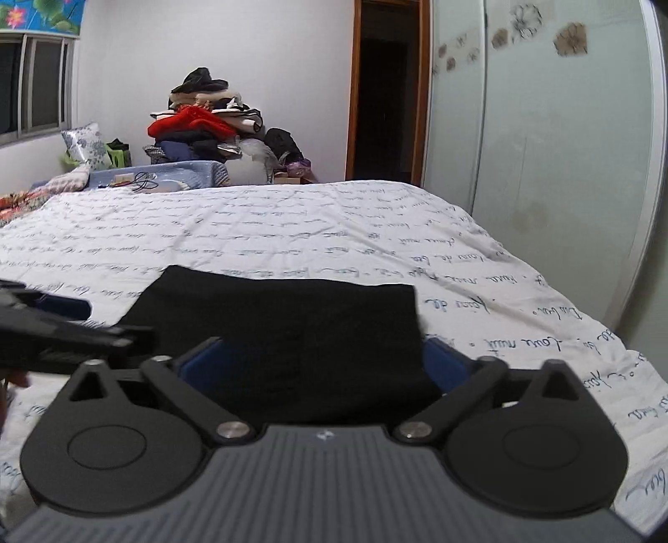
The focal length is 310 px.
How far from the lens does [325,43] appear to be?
7.638 ft

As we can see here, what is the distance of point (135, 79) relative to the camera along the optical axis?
7.285 ft

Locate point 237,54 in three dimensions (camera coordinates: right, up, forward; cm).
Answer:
(-81.5, 196.4, 228.8)

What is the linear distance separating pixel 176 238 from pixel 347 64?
2721 mm

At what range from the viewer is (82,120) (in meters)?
2.103

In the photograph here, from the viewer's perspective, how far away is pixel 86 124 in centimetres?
215.9

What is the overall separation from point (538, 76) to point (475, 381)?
35.48 inches

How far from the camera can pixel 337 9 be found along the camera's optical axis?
217.3 cm

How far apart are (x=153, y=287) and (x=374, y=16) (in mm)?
3253

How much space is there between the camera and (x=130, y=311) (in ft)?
0.943

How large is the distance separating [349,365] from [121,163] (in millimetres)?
3037

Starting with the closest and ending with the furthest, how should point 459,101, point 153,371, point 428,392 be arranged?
1. point 153,371
2. point 428,392
3. point 459,101

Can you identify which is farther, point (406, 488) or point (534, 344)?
point (534, 344)

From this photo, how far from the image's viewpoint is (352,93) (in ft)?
8.401

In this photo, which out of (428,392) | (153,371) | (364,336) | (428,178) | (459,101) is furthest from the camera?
(428,178)

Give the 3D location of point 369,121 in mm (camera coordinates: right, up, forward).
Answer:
(472, 1614, 3142)

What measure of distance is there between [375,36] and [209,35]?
5.219ft

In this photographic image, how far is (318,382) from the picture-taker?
203 millimetres

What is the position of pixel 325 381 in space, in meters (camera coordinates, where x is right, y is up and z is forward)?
(-0.001, -0.077, 0.203)

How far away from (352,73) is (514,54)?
2.182 meters

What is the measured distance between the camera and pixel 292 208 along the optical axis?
0.661m

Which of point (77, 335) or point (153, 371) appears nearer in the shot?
point (153, 371)

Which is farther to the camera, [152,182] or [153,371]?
[152,182]
